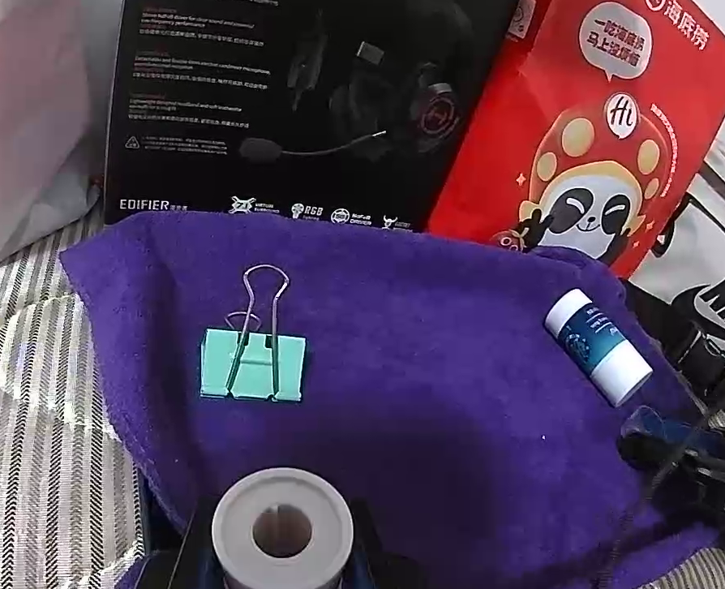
Measured in 3D, the distance from the spot at x=195, y=406 to the spot at x=196, y=320 is 4.7 centimetres.
The scene depth at the spot at x=178, y=169 is 25.7 centimetres.
The range from the camera to the spot at x=378, y=470 is 19.0 centimetres.
Of the spot at x=149, y=193 and the spot at x=195, y=406, the more distant from the viewpoint is the spot at x=149, y=193.
As far as I can tell, the spot at x=591, y=319 is 29.8 centimetres from the camera.
The straight-line distance between the spot at x=378, y=470 and the spot at x=178, y=169 is 18.9 centimetres.
The spot at x=196, y=320 appears at a camera distance of 21.4 centimetres.
The spot at x=156, y=183 lies at roughly 25.7 centimetres from the camera.
